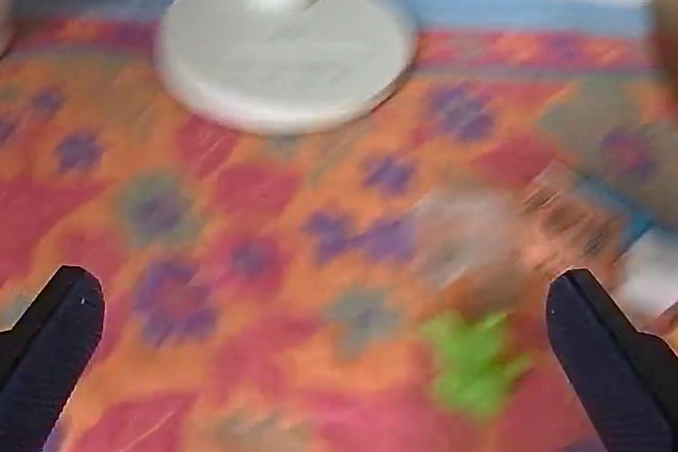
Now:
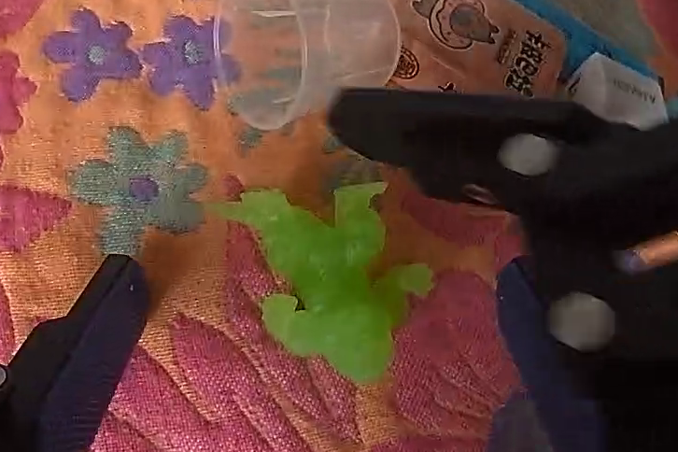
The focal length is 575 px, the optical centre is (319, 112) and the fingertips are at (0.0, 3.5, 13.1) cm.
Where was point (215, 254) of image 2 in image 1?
[407, 353]
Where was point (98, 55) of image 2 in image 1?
[334, 236]
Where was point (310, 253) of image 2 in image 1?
[459, 353]
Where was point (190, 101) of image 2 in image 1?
[392, 266]
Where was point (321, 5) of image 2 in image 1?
[475, 213]
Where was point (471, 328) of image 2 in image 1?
[557, 394]
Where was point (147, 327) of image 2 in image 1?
[365, 391]
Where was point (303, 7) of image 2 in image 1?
[464, 214]
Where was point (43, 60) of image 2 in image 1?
[299, 237]
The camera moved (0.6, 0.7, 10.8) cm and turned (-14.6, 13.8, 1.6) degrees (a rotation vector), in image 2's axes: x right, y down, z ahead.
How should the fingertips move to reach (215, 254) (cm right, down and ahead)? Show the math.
Match in image 1: (407, 353)
Lens distortion: too large to triangulate
Depth ≈ 12.7 cm
Right of the camera = (x − centre x) × depth ÷ focal length = (215 − 319) × 12.7 ÷ 575 = -2.3 cm
Down from the camera = (y − centre y) × depth ÷ focal length = (254 − 112) × 12.7 ÷ 575 = 3.1 cm
Offset = (right, down, depth) − fingertips = (-2.3, 3.1, 12.7) − (0.0, 3.5, 13.1) = (-2.3, -0.4, -0.4) cm
Between the fingers? maybe
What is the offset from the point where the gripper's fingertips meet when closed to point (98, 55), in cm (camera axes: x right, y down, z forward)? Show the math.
Match in image 1: (334, 236)
Lens distortion: too large to triangulate
Depth ≈ 15.2 cm
Right of the camera ≈ -6.2 cm
Down from the camera ≈ -1.6 cm
Offset = (right, down, depth) − fingertips = (-6.2, -1.6, 15.2) − (0.0, 3.5, 13.1) = (-6.2, -5.1, 2.1) cm
Between the fingers? no
